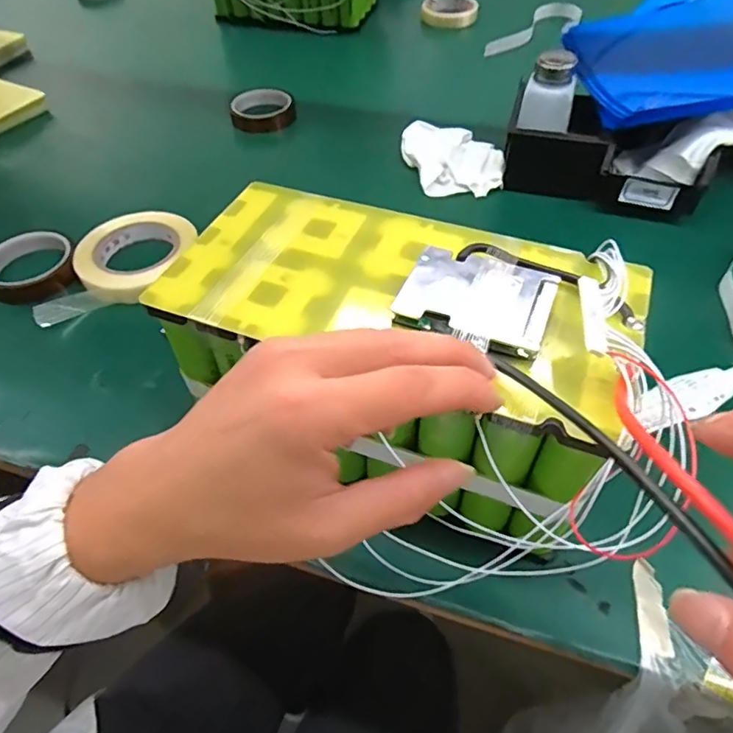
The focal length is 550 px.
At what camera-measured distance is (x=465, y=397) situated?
0.653ft

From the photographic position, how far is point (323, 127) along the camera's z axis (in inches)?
29.12

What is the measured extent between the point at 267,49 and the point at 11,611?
39.71 inches

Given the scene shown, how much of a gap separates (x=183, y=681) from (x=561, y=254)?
0.48m

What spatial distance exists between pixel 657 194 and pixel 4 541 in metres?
0.62

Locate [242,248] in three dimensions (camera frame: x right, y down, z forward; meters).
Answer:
(-0.081, -0.077, 0.359)

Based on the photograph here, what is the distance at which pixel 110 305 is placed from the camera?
1.754 feet

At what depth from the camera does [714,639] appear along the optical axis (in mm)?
164

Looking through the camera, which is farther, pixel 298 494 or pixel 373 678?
pixel 373 678

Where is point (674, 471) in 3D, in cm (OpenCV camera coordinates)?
(11.4, 3.9, 20.4)

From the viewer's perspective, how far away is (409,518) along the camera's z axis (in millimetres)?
209

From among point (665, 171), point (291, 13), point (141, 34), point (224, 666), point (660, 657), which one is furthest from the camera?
point (141, 34)

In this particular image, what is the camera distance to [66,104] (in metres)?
0.81

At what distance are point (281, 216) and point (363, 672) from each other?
19.59 inches

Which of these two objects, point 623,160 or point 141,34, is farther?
point 141,34

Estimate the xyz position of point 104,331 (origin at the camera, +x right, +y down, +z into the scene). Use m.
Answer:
(-0.259, -0.035, 0.540)

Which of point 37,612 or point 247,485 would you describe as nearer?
point 247,485

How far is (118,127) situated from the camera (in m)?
0.86

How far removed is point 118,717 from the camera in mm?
471

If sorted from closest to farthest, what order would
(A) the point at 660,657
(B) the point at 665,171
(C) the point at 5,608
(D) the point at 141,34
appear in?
(C) the point at 5,608
(A) the point at 660,657
(B) the point at 665,171
(D) the point at 141,34

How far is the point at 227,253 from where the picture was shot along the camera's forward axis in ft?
1.17

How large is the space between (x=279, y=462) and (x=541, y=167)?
53.9cm

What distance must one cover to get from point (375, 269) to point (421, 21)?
2.785 feet
